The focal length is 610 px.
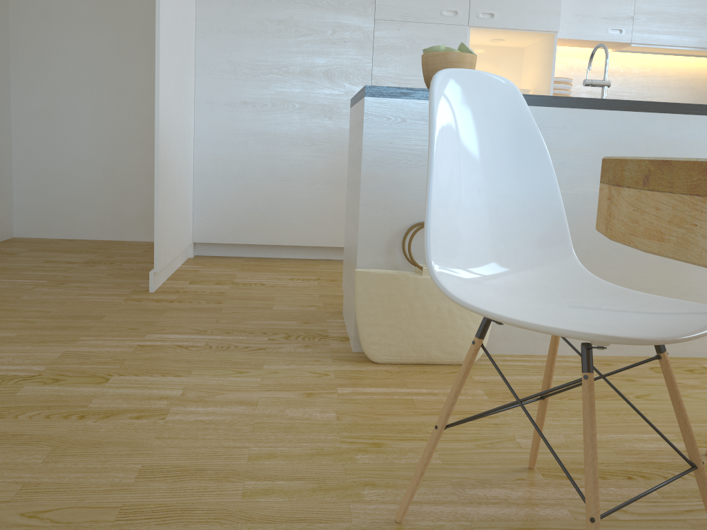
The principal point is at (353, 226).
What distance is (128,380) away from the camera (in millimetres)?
1854

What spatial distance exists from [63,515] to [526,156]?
1177 millimetres

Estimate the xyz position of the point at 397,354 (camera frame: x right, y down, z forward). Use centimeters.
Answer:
(15, 44, 209)

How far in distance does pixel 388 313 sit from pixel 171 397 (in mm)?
740

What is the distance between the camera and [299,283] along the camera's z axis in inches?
130

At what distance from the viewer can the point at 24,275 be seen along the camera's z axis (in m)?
3.19

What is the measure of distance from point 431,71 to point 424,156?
1.08 feet

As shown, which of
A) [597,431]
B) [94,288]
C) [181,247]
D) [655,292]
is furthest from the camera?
[181,247]

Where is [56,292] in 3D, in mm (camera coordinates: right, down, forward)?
(-1391, 312, 2866)

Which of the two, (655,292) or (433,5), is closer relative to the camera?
(655,292)

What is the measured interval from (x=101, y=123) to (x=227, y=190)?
1.20 metres

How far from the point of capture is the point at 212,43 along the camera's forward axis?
3760mm

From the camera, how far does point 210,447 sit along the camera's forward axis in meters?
1.47

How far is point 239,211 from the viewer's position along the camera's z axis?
390 centimetres

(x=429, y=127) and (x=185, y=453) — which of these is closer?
(x=429, y=127)

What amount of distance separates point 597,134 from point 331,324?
1.27 m

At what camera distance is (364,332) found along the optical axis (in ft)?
6.84

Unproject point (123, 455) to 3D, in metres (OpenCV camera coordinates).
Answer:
(-0.53, 0.53, 1.41)

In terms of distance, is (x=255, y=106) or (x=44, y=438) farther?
(x=255, y=106)

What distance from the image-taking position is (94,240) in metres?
4.41

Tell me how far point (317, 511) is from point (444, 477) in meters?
0.32

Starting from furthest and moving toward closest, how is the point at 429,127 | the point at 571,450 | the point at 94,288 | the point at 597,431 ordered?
the point at 94,288 > the point at 597,431 > the point at 571,450 > the point at 429,127

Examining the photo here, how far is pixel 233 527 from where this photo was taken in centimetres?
116
